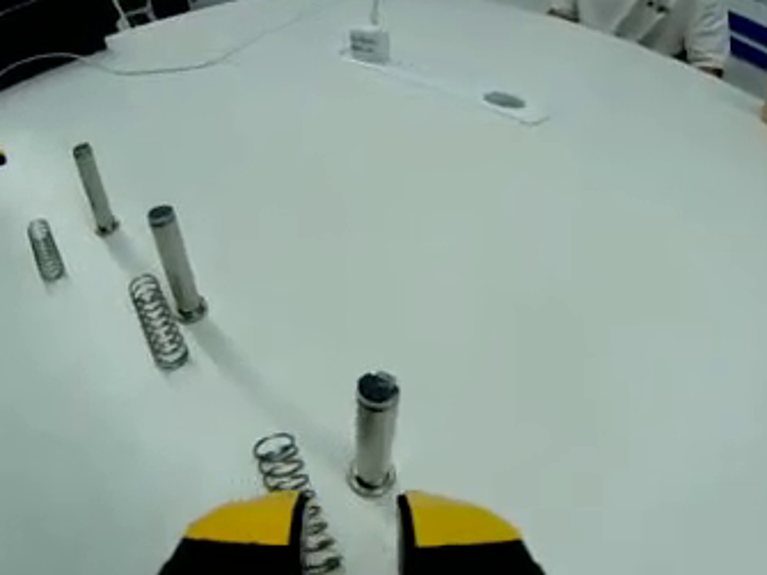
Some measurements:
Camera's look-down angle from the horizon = 44 deg
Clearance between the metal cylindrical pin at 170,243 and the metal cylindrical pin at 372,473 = 10.3 cm
